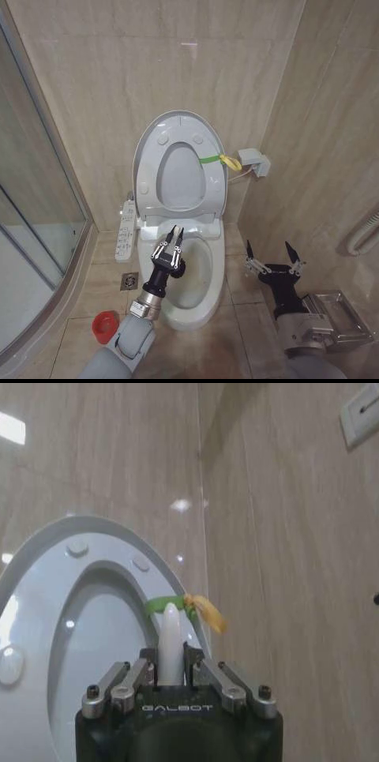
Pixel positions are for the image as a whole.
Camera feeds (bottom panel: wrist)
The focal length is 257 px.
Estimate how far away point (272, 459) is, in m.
0.824
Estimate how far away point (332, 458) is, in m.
0.644
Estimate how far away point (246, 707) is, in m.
0.124
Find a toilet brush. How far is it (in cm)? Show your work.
Position in the image: (171, 643)
Edges: (158, 643), (182, 645)
Size in pixels = sqrt((182 - 158)**2 + (645 - 643)**2) = 24 px
Real size ~ 1.8 cm
Depth = focal length * real size / size in pixels = 257 * 1.8 / 24 = 19.3 cm
